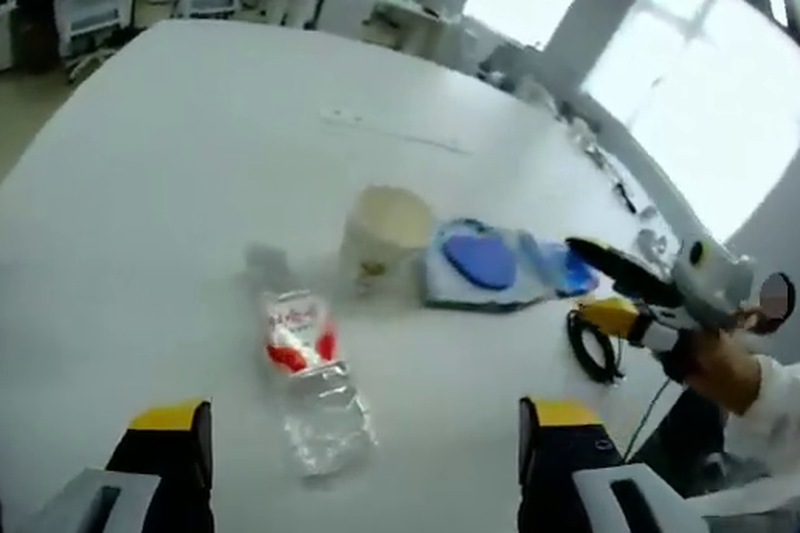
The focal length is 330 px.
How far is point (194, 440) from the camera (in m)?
0.082
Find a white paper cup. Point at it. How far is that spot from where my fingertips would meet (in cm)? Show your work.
Where the fingertips would meet: pixel (348, 392), depth ~ 12.4 cm
White paper cup: pixel (389, 222), depth ~ 25.0 cm
Ahead = object depth - fingertip depth = 25.0 - 12.4 = 12.6 cm
Right of the fingertips ~ 2.9 cm
Down from the fingertips ~ -8.3 cm
Distance = sqrt(ahead**2 + right**2 + down**2) = sqrt(12.6**2 + 2.9**2 + (-8.3)**2) = 15.4 cm
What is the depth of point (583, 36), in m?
1.800
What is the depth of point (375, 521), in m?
0.183
